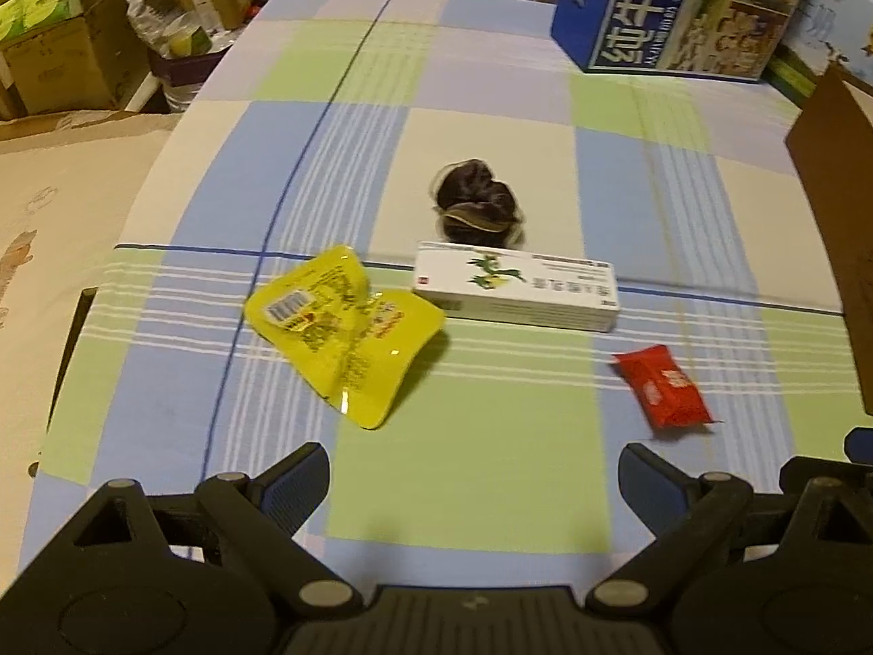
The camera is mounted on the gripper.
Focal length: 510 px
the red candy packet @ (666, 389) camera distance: 0.270 meters
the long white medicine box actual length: 0.126 meters
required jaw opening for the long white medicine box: 0.044 meters
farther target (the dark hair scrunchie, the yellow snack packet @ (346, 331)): the dark hair scrunchie
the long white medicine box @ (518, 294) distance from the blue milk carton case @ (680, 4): 0.385 meters
